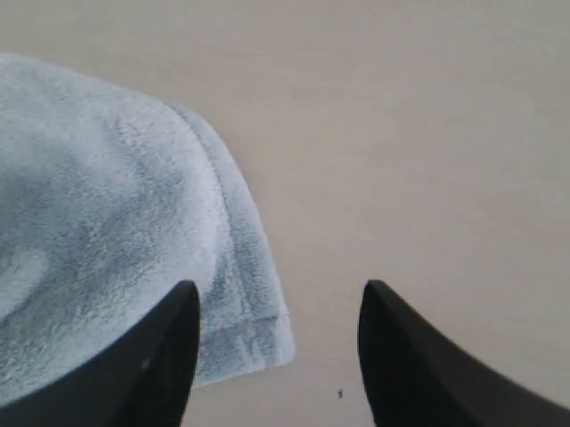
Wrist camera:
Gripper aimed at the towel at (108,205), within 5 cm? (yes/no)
No.
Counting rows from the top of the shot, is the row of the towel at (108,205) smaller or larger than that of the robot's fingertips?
The row number is smaller for the towel at (108,205).
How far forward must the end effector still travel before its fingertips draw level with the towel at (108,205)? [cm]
Close to 12.0 cm.
